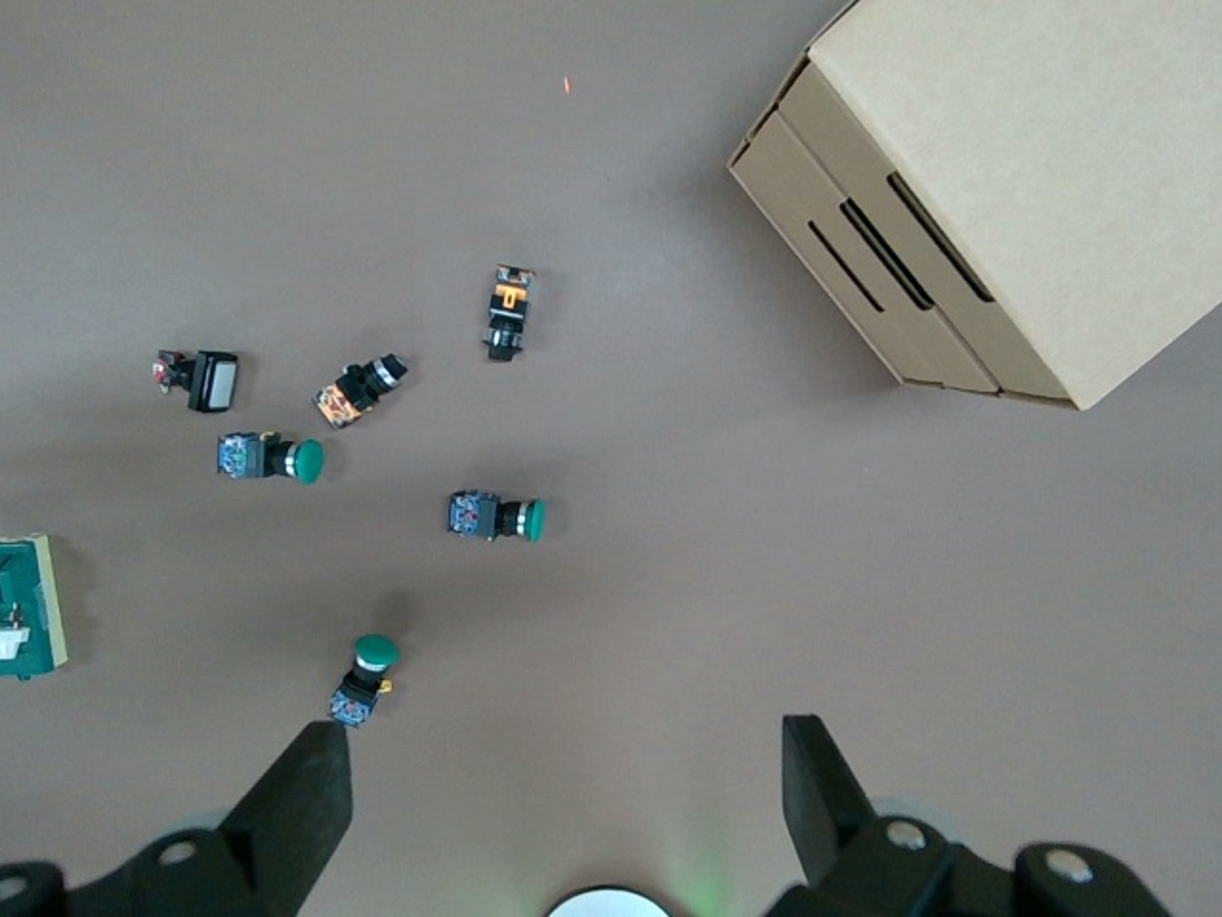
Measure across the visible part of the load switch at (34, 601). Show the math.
Real size ≈ 12.5 cm
Edges: (34, 535), (34, 677)
Size in the image = 677 − 535 = 142 px
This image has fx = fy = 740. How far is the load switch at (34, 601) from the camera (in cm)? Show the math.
Depth = focal length × real size ÷ size in the image = 740 × 12.5 ÷ 142 = 65.1 cm
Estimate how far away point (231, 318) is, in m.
0.629
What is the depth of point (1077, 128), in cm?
37.4
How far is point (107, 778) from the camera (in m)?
0.696
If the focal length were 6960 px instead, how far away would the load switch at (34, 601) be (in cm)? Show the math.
Depth = focal length × real size ÷ size in the image = 6960 × 12.5 ÷ 142 = 612.7 cm
